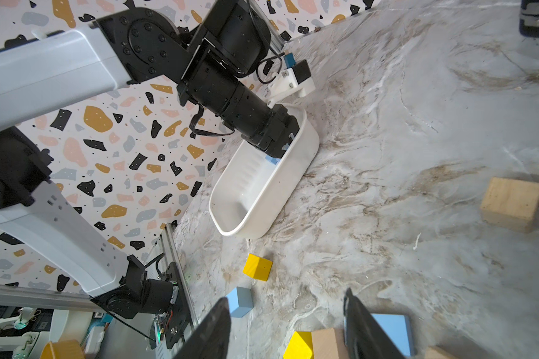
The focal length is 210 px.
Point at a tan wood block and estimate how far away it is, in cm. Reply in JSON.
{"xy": [510, 203], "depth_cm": 16.6}
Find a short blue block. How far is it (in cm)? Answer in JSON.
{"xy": [239, 298], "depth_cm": 32.1}
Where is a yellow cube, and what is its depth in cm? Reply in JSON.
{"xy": [258, 266], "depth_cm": 32.3}
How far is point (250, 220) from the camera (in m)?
0.33
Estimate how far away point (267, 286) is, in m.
0.33
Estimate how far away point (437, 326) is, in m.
0.18
